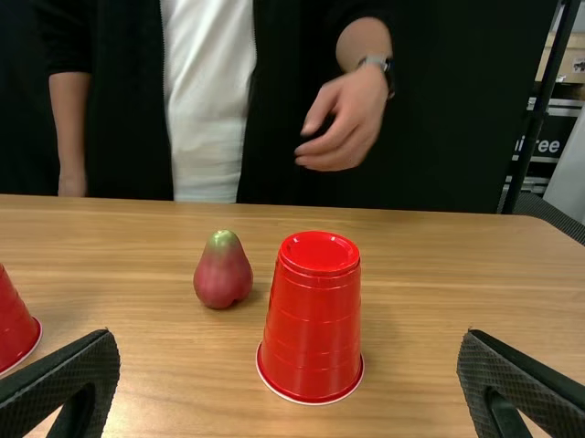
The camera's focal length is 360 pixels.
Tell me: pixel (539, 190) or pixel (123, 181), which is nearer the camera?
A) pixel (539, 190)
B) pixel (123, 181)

B

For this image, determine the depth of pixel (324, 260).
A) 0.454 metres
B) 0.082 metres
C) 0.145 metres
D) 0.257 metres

D

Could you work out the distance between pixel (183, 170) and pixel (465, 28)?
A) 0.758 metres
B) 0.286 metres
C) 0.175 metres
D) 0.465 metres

A

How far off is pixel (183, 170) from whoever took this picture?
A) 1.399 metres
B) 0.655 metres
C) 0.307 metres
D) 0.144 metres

B

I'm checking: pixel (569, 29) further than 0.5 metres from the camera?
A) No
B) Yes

B

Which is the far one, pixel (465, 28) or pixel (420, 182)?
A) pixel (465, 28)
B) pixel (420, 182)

B

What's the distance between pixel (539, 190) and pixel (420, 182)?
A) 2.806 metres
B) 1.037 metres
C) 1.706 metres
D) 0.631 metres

C

